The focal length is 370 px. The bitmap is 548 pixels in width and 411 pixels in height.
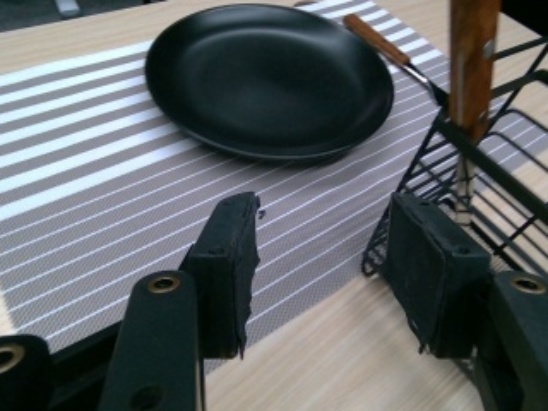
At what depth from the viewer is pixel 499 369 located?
0.07 metres

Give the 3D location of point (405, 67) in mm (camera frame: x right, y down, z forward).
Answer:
(136, -143, 376)

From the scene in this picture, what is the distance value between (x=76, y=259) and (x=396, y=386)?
0.664ft

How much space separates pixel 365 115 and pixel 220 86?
128mm

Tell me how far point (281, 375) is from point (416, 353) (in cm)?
8.1

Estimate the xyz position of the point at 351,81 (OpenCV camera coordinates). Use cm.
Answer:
(7.3, -11.5, 34.1)

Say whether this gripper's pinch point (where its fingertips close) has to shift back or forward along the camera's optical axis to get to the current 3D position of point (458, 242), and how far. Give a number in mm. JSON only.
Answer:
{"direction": "back", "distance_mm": 37}

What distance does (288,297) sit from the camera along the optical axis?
0.748 ft

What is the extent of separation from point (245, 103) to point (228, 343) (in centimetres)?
26.6

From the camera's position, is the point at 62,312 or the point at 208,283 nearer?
the point at 208,283

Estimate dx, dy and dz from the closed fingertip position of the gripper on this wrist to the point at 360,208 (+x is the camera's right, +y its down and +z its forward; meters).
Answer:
(0.048, -0.005, 0.160)

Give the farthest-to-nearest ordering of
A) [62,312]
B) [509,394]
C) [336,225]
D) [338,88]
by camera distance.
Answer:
[338,88]
[336,225]
[62,312]
[509,394]

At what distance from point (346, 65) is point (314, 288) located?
0.23 metres

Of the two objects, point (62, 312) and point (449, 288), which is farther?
point (62, 312)

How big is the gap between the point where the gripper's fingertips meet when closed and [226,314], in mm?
46

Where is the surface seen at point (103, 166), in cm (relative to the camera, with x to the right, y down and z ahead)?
(-12.3, -2.8, 27.4)

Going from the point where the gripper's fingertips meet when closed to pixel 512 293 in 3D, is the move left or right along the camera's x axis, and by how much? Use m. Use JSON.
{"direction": "right", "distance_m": 0.026}

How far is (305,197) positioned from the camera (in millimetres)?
273

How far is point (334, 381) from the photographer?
0.20m

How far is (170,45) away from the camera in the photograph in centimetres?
33.0

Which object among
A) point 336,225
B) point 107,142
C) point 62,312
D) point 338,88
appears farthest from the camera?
point 338,88

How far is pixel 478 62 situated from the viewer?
0.12 m

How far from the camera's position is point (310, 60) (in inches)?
14.06

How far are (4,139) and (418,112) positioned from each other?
344mm

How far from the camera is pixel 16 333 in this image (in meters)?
0.20

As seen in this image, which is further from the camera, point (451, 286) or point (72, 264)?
point (72, 264)

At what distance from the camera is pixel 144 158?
0.28 m
